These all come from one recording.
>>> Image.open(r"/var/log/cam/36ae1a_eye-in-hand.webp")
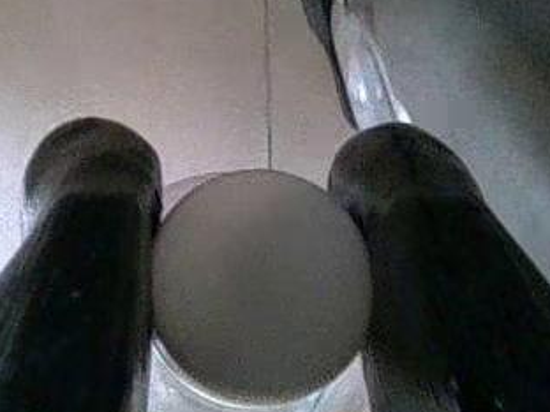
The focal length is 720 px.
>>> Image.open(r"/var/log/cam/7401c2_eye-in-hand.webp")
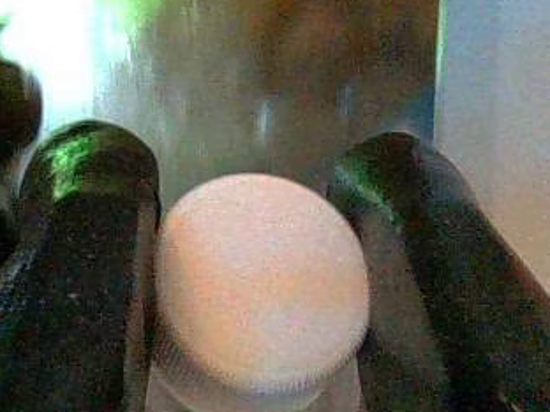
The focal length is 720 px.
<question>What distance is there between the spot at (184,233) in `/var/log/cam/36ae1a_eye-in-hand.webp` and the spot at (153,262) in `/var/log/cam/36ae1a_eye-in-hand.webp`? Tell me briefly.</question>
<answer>Just about 5 mm.</answer>
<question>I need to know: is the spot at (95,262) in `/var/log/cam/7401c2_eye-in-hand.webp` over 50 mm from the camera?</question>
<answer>Yes</answer>
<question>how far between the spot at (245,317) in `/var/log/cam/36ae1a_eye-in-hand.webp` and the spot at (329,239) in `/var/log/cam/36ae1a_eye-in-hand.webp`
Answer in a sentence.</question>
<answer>It's about 13 mm.</answer>
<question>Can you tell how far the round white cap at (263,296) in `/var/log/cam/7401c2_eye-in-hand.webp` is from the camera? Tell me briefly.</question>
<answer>About 79 mm.</answer>
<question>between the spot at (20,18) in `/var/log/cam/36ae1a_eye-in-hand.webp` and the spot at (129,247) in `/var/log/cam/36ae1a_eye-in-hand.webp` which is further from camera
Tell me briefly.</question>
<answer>The spot at (20,18) in `/var/log/cam/36ae1a_eye-in-hand.webp`, by depth.</answer>
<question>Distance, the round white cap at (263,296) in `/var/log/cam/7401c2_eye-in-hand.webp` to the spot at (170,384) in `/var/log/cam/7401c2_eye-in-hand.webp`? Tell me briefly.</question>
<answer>~17 mm</answer>
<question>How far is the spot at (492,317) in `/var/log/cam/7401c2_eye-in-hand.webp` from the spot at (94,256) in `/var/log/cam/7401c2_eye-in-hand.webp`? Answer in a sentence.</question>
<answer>It's about 36 mm.</answer>
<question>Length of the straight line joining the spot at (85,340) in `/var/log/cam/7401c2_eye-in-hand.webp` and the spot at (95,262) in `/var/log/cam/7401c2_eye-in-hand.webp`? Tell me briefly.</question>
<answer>Best guess: 9 mm.</answer>
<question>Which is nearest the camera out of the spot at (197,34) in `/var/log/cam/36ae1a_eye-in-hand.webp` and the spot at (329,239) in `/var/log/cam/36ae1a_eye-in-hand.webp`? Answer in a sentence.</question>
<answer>That's the spot at (329,239) in `/var/log/cam/36ae1a_eye-in-hand.webp`.</answer>
